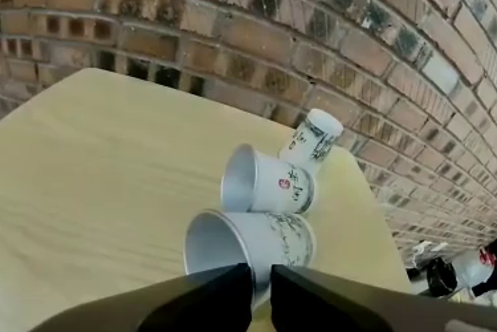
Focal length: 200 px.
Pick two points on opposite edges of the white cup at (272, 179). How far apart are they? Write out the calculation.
Physical size ≈ 9.3 cm
Endpoints: (223, 178), (313, 180)
Apparent size = sqrt((313 - 223)^2 + (180 - 178)^2) = 90 px
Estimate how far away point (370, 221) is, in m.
0.291
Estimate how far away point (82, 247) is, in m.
0.128
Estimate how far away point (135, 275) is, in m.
0.134
